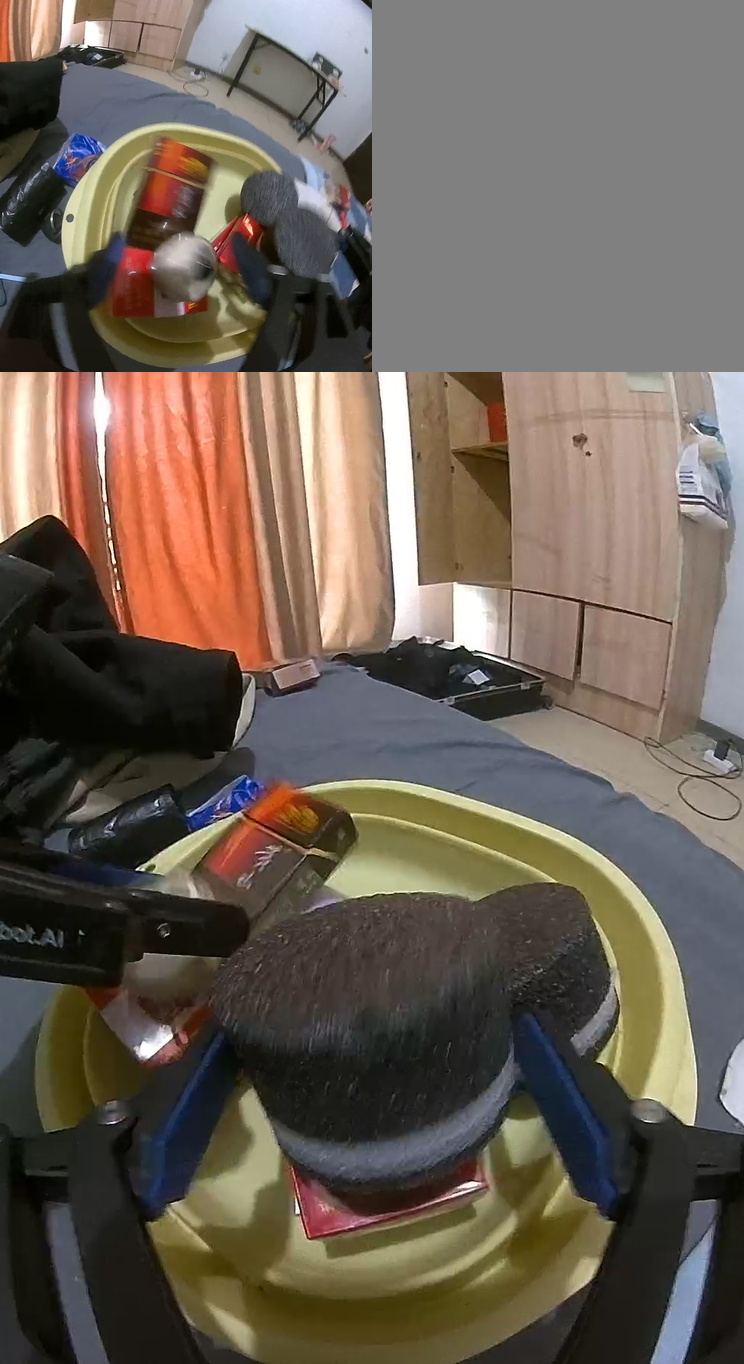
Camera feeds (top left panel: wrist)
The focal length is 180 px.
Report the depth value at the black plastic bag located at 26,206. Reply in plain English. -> 4.4 inches or so.
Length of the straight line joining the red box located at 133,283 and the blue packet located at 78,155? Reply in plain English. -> Around 6.0 inches, point to point.
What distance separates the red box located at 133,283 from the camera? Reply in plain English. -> The red box located at 133,283 sits about 4.2 inches away.
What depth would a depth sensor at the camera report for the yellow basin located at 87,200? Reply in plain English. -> That's 4.9 inches.
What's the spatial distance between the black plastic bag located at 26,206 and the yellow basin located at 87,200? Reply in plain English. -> Around 2.7 inches.
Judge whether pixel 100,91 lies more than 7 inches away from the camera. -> Yes.
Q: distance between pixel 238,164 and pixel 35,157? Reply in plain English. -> Estimated: 10.5 inches.
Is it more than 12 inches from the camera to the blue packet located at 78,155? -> No.
